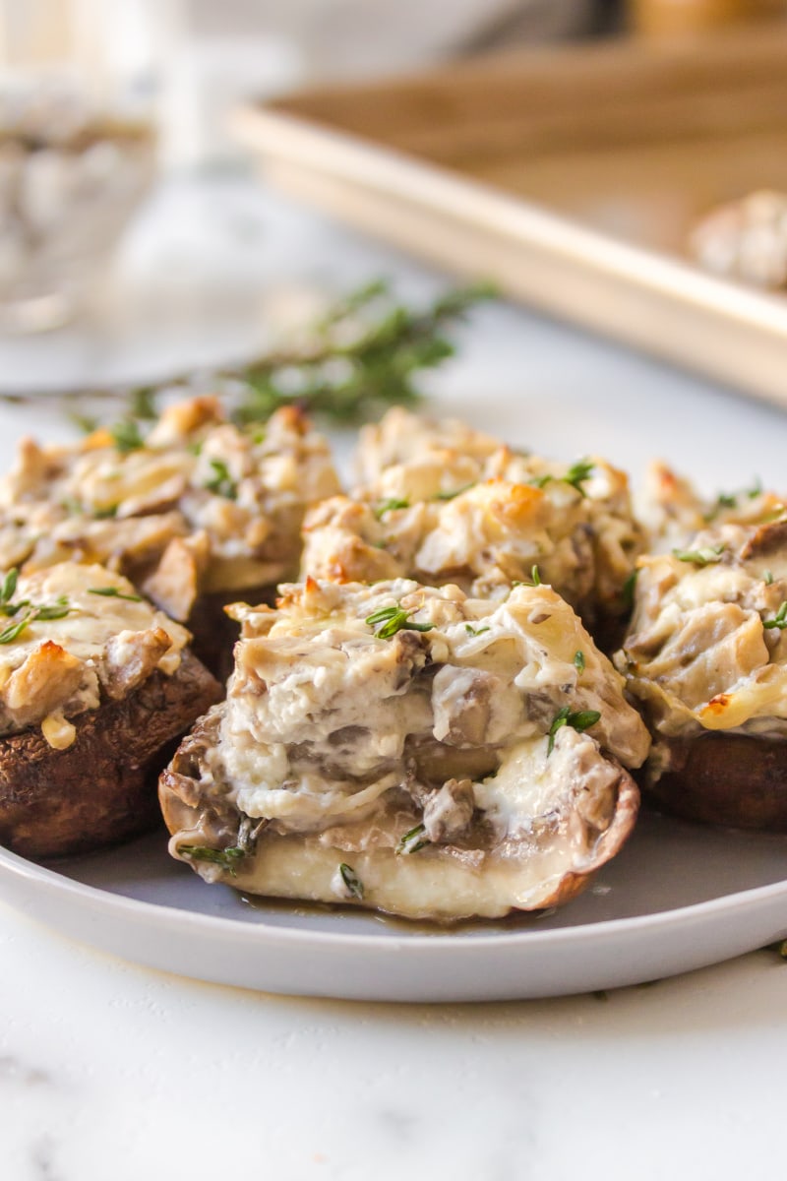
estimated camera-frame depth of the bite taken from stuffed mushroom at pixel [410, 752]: 22.5 centimeters.
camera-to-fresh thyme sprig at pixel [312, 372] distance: 37.5 centimeters.
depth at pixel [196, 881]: 22.9 centimeters.
